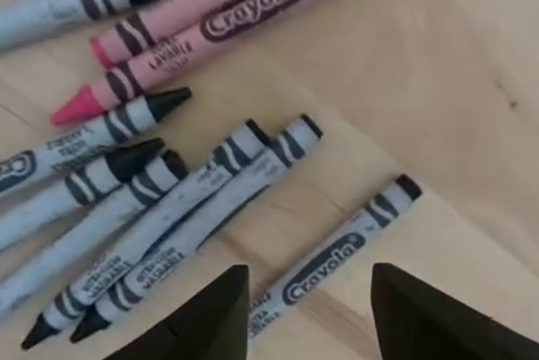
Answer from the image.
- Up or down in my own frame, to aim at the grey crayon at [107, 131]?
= up
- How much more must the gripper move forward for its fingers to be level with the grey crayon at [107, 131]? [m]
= 0.017
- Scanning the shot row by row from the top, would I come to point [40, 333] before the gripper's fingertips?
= no
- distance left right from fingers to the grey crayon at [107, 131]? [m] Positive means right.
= -0.053
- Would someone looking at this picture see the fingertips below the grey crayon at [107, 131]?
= yes
